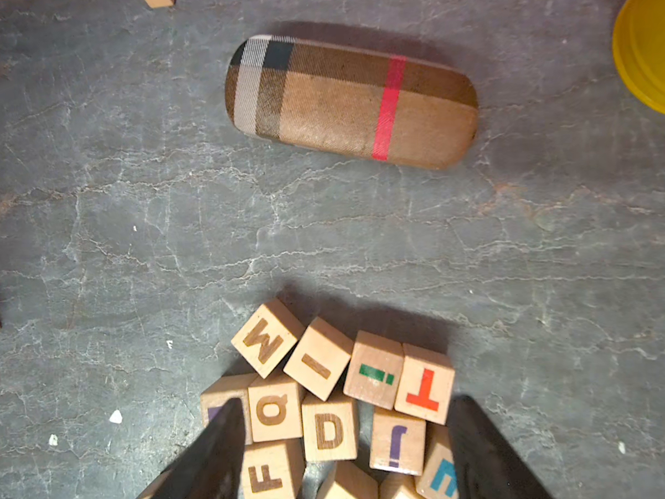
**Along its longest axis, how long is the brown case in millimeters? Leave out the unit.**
158

